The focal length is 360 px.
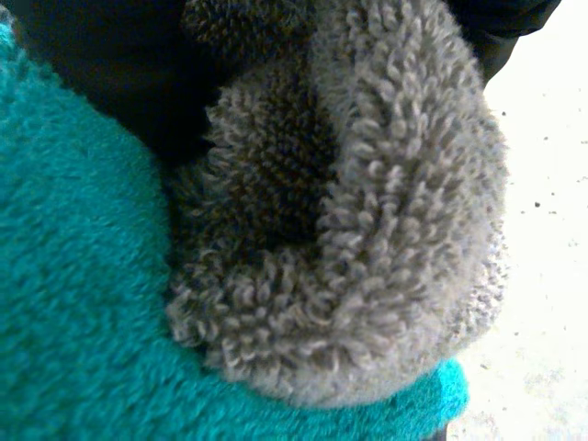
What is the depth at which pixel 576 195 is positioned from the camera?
1.488 feet

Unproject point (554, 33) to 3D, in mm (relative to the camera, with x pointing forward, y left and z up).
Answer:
(500, -367, 257)

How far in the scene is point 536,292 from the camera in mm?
444

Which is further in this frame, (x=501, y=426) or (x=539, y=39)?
(x=539, y=39)

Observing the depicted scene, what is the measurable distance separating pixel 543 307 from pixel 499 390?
11.4 centimetres

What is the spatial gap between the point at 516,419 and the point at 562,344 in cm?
10.5

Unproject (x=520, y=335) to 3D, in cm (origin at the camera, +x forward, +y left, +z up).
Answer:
(43.9, -28.1, -14.5)

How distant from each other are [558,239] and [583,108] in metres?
0.179

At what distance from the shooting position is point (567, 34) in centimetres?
49.5

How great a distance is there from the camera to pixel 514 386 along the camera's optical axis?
430mm

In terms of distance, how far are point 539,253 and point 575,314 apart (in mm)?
80

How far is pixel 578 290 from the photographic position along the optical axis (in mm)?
433

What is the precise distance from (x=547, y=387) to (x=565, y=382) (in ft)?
0.067

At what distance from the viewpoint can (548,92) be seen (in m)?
0.486

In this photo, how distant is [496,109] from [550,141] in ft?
0.263

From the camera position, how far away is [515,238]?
461 millimetres

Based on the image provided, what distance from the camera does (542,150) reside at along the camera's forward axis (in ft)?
1.552

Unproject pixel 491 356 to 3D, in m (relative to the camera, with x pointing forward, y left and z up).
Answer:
(0.442, -0.247, -0.171)

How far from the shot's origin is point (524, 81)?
0.496m
